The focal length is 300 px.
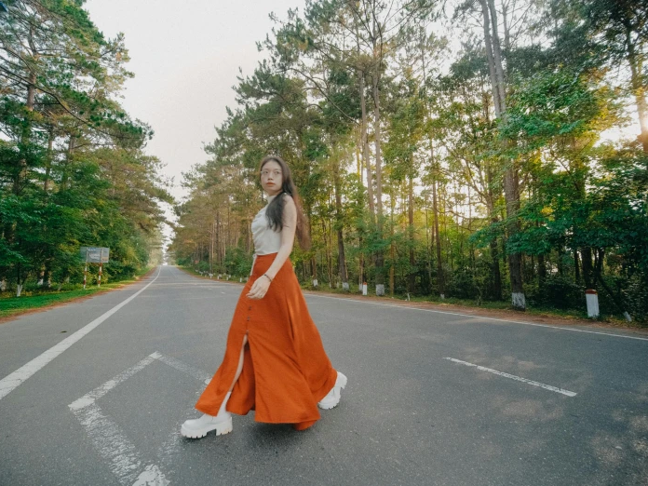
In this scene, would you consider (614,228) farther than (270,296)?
Yes

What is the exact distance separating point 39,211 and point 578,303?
22.4 metres

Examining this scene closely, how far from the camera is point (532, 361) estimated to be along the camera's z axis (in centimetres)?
415

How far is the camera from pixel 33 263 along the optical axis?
45.8 feet

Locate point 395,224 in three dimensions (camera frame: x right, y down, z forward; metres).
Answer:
(3.94, -1.04, 16.90)

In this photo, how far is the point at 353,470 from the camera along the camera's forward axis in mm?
1803

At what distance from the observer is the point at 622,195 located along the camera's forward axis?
773 cm

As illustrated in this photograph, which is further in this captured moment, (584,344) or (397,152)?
(397,152)

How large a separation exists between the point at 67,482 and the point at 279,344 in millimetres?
1409

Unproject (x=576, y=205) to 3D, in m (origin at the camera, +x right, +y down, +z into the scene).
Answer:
(6.77, -1.02, 8.35)

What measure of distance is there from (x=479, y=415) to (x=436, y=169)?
603 inches

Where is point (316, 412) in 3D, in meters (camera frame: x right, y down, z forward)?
(-0.06, 1.18, 2.05)

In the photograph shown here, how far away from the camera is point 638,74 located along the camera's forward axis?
10113 mm

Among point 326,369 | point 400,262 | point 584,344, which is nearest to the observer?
point 326,369

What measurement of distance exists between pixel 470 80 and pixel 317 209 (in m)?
12.2

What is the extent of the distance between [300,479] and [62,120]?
20.2m

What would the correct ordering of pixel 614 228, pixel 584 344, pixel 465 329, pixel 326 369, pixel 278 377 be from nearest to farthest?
pixel 278 377
pixel 326 369
pixel 584 344
pixel 465 329
pixel 614 228

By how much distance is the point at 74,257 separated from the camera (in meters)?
15.0

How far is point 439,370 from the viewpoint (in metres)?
3.69

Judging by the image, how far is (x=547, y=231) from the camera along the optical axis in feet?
29.2

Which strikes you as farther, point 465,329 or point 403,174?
point 403,174

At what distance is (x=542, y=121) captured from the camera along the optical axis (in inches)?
331

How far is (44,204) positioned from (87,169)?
137 inches
